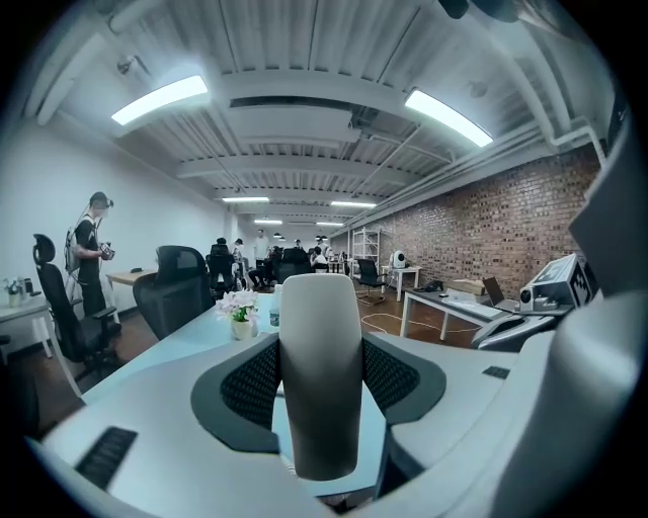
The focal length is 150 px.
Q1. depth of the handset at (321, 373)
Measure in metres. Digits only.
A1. 0.08

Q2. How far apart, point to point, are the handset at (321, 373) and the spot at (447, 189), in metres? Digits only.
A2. 3.99

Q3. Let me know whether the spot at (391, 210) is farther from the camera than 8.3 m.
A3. no

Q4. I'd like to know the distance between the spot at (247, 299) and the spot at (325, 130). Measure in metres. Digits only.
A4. 2.13

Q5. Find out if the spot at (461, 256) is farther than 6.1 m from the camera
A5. no

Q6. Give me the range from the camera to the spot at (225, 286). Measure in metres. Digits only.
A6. 2.51

